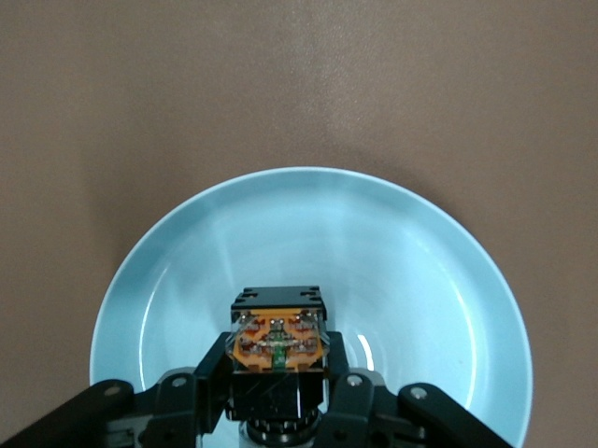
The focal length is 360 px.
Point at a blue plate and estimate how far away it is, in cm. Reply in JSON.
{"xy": [420, 302], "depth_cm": 15.8}
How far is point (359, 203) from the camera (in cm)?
15.0
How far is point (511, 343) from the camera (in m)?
0.151
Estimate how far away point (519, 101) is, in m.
0.152
